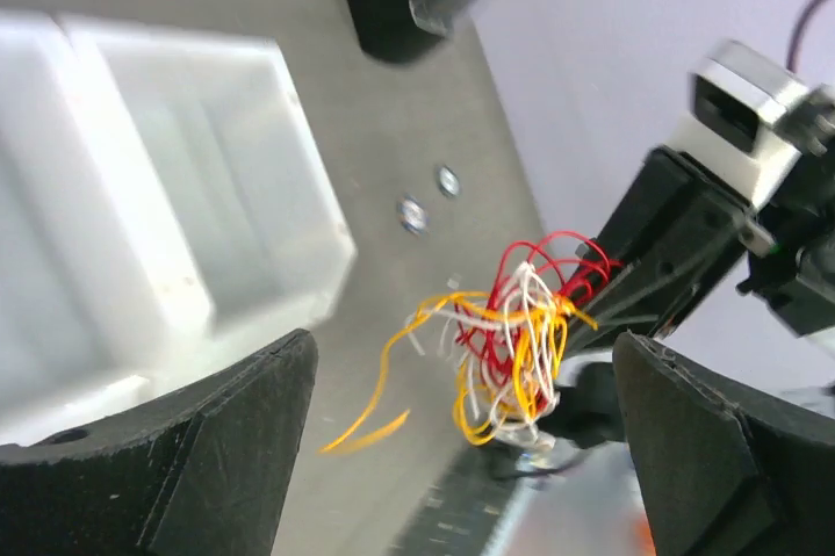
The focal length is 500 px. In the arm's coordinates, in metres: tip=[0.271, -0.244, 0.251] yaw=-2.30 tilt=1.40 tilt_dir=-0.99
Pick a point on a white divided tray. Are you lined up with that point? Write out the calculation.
White divided tray: pixel (172, 247)
Spot straight below the gripper: (115, 404)
Offset right in the image ≈ -0.022 m, ignoring height (the point only appears right of the landing spot because of the viewpoint)
Offset up in the image ≈ 0.065 m
Image right, in the arm's axes = (cos(yaw), sin(yaw)) = (cos(-2.30), sin(-2.30)) = (-0.666, -0.746)
Image up, in the arm's axes = (-sin(yaw), cos(yaw)) = (0.746, -0.666)
Move = offset right × image right + offset up × image up = -0.022 × (-0.666, -0.746) + 0.065 × (0.746, -0.666) = (0.063, -0.027) m
Goal = tip + move = (0.271, -0.244) + (0.063, -0.027) = (0.334, -0.271) m
Length of the move = √(0.063² + (-0.027)²) = 0.069 m
Lined up (within 0.02 m)? 0.069 ≥ 0.02, so no
